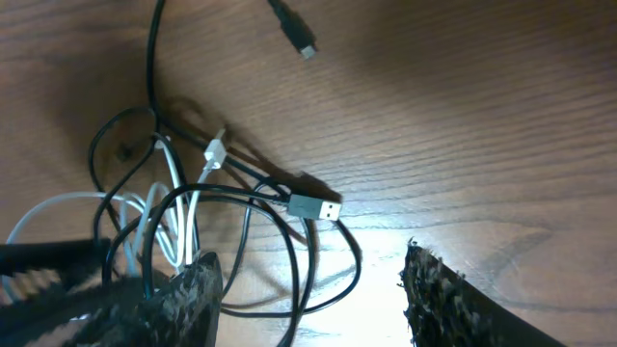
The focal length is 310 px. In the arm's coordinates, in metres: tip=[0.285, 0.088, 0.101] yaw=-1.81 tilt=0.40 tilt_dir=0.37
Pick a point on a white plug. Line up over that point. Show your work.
White plug: pixel (214, 152)
Spot straight below the gripper: (346, 208)
Gap right in the image ~ -0.084 m
Gap up in the image ~ 0.035 m
Image right, in the arm's axes = (cos(yaw), sin(yaw)) = (cos(-1.81), sin(-1.81)) = (-0.237, -0.972)
Image up, in the arm's axes = (-sin(yaw), cos(yaw)) = (0.972, -0.237)
Move = gap right * image right + gap up * image up = -0.084 * (-0.237, -0.972) + 0.035 * (0.972, -0.237) = (0.054, 0.073) m
Goal = tip + move = (0.285, 0.088) + (0.054, 0.073) = (0.339, 0.161) m
Distance to move = sqrt(0.054**2 + 0.073**2) = 0.091 m
Lined up before moving (within 0.02 m)? 0.091 >= 0.02, so no
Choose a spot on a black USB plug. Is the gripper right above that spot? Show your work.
Black USB plug: pixel (315, 206)
Spot straight below the gripper: (346, 208)
Gap right in the image ~ -0.020 m
Gap up in the image ~ 0.000 m
Image right, in the arm's axes = (cos(yaw), sin(yaw)) = (cos(-1.81), sin(-1.81)) = (-0.237, -0.972)
Image up, in the arm's axes = (-sin(yaw), cos(yaw)) = (0.972, -0.237)
Move = gap right * image right + gap up * image up = -0.020 * (-0.237, -0.972) + 0.000 * (0.972, -0.237) = (0.005, 0.019) m
Goal = tip + move = (0.285, 0.088) + (0.005, 0.019) = (0.290, 0.107) m
Distance to move = sqrt(0.005**2 + 0.019**2) = 0.01965 m
Lined up (within 0.02 m)? 0.01965 < 0.02, so yes
